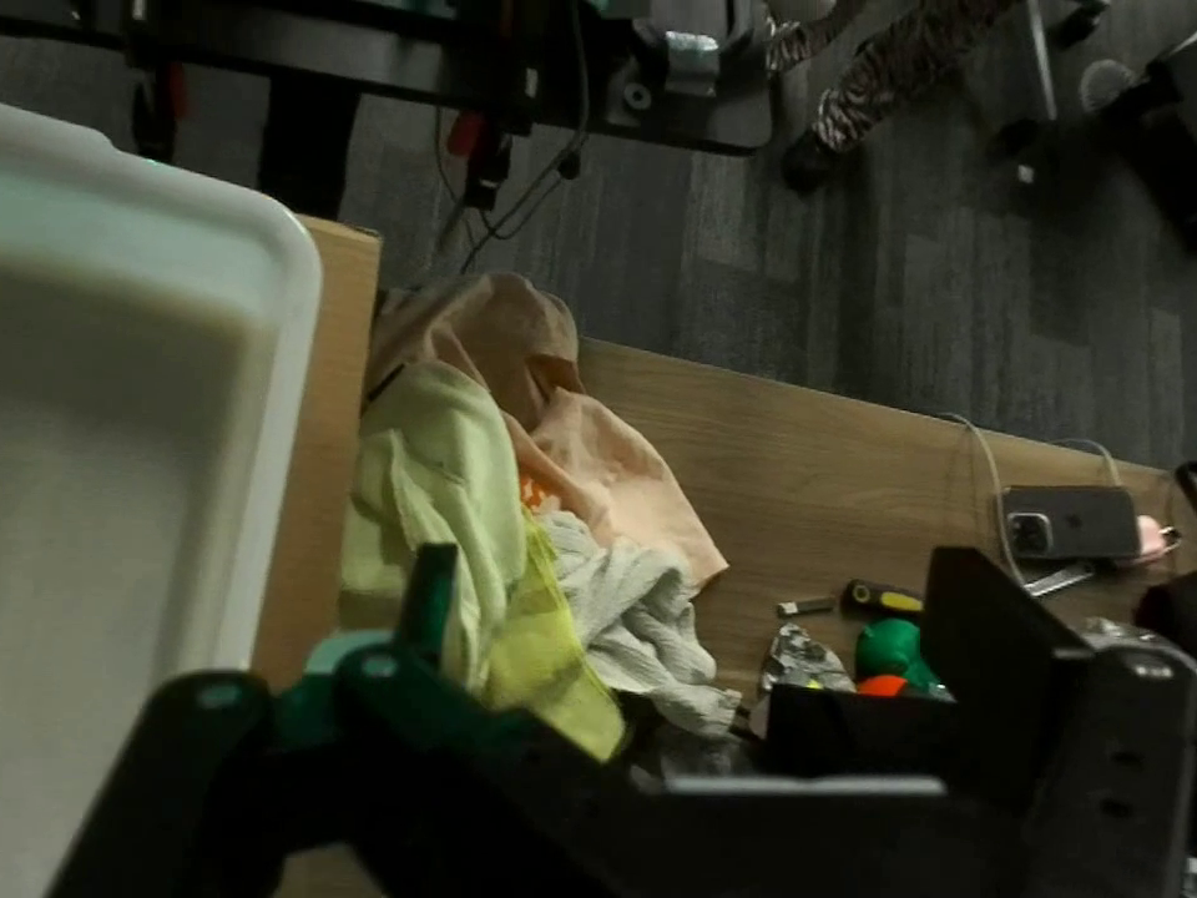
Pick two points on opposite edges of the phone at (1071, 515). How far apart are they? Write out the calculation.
Physical size ~ 7.5 cm
Edges: (1071, 487), (1071, 559)
Size in pixels = 559 - 487 = 72 px
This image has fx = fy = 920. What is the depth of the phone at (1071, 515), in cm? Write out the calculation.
Distance from the camera = focal length * physical size / size in pixels = 920 * 7.5 / 72 = 95.8 cm
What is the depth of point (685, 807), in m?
0.092
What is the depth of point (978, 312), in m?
1.976
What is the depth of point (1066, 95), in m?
2.194
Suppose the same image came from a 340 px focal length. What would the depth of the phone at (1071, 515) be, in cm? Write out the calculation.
Distance from the camera = focal length * physical size / size in pixels = 340 * 7.5 / 72 = 35.4 cm
